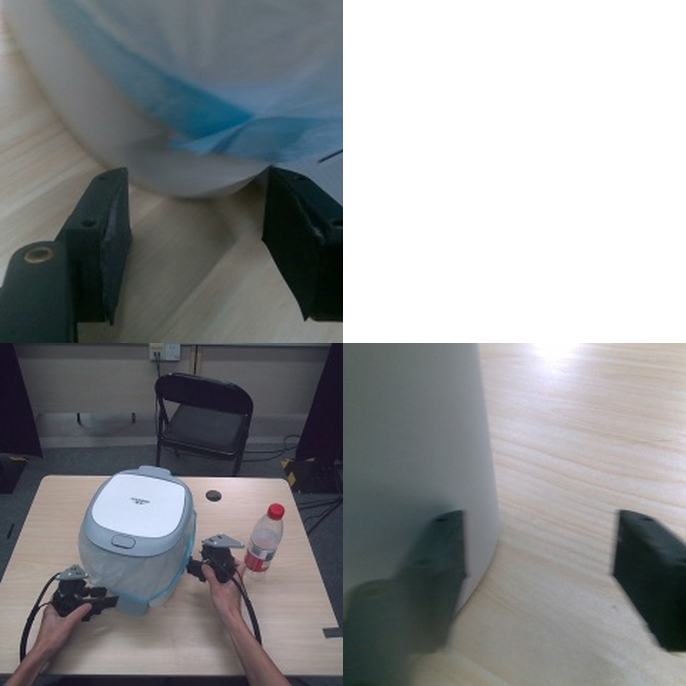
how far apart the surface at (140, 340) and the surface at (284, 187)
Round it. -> Approx. 6 cm.
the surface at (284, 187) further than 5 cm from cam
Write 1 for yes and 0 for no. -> 1
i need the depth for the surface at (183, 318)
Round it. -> Approx. 11 cm.
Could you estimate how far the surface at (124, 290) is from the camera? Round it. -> Approx. 10 cm.
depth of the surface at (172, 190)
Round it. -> Approx. 11 cm.
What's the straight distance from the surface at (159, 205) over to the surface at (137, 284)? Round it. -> Approx. 3 cm.
